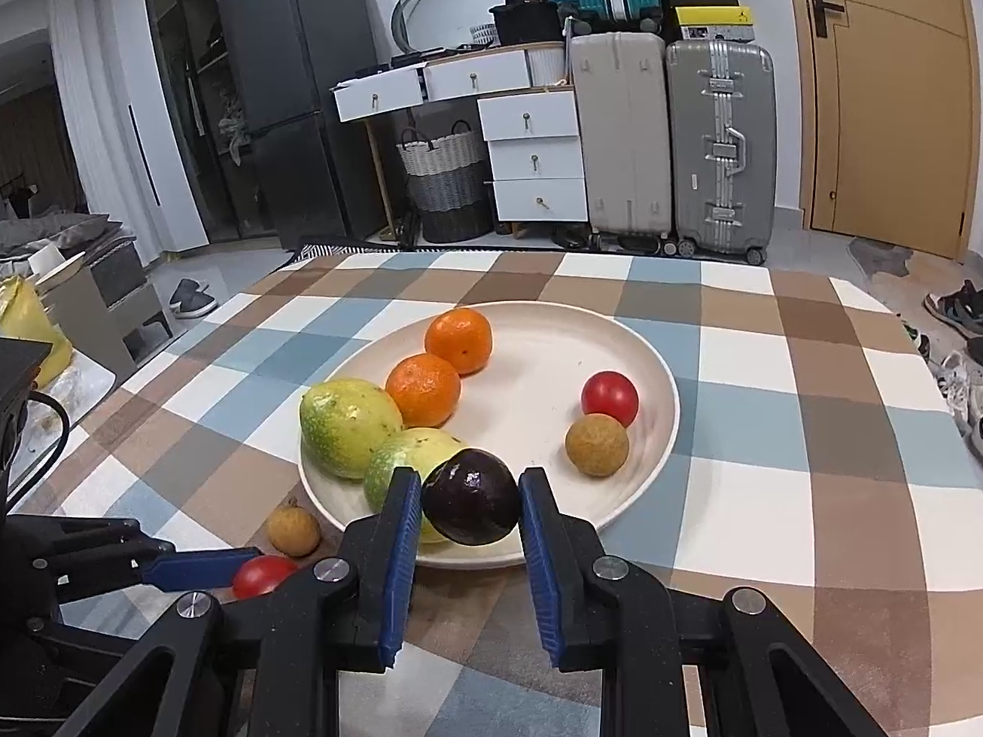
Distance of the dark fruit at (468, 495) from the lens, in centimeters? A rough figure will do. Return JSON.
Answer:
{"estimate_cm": 11}
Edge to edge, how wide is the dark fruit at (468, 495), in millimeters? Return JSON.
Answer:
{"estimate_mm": 24}
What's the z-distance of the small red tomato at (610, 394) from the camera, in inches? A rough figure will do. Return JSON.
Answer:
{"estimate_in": 8}
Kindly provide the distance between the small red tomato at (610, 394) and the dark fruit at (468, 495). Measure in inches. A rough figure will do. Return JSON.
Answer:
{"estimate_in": 5}
